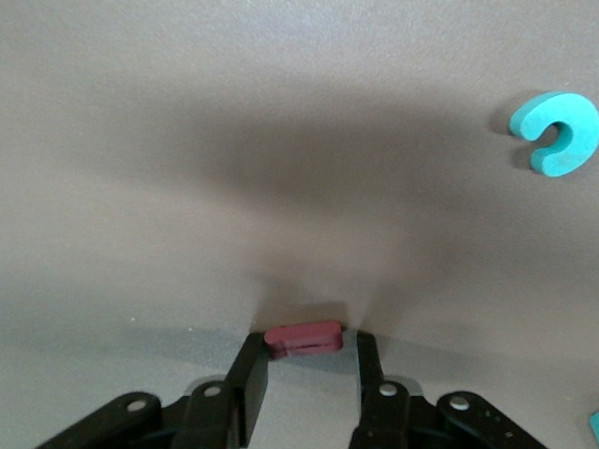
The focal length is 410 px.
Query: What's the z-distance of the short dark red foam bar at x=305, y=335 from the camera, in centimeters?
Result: That's 14.4cm.
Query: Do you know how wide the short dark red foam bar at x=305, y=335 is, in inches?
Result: Approximately 0.4in.
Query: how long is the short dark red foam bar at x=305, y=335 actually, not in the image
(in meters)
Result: close to 0.028m
